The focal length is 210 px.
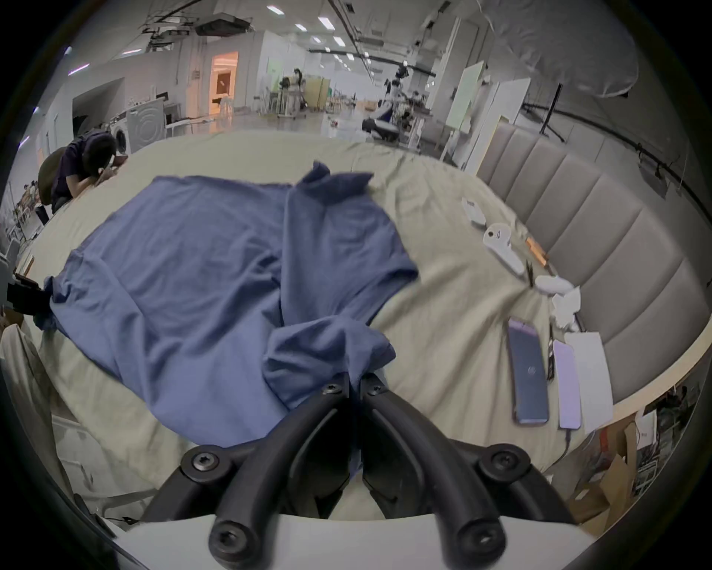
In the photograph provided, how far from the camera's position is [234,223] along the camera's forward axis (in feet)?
0.936

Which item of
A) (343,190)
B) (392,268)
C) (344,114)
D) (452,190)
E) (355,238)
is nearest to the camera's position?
(392,268)

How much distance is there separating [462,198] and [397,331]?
533 millimetres

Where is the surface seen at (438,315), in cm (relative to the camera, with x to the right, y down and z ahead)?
(10.4, 3.8, 25.1)

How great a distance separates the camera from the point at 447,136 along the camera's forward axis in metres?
3.718

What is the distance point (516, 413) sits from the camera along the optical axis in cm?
17.2

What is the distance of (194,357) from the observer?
0.153m

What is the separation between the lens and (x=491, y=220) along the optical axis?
50.5 centimetres

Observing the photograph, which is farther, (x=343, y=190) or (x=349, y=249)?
(x=343, y=190)

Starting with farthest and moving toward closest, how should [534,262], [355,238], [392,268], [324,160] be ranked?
[324,160]
[534,262]
[355,238]
[392,268]

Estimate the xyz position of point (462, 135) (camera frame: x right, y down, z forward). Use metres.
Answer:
(1.930, -2.708, 2.863)

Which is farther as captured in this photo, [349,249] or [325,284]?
[349,249]

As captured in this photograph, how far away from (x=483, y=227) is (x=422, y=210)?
173 mm

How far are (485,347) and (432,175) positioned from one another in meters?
0.645

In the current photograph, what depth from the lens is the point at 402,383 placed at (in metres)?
0.187

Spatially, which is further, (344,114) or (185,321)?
(344,114)

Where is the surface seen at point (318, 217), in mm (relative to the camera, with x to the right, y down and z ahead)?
(-61, -111, 328)

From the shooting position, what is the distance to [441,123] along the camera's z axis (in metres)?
2.757

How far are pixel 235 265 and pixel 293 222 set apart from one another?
10.8 cm

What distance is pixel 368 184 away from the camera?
18.38 inches

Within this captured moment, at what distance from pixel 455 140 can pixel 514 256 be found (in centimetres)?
416.4

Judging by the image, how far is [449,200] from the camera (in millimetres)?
515

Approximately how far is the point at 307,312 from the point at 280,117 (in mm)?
5737
